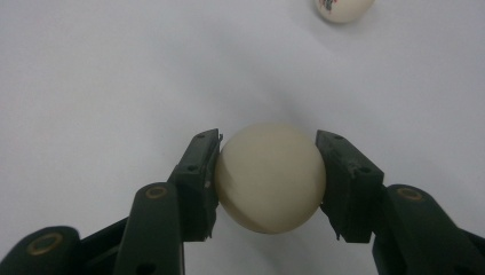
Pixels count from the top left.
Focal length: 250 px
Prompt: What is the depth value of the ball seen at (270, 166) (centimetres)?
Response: 7.5 centimetres

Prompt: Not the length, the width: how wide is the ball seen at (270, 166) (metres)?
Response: 0.037 metres

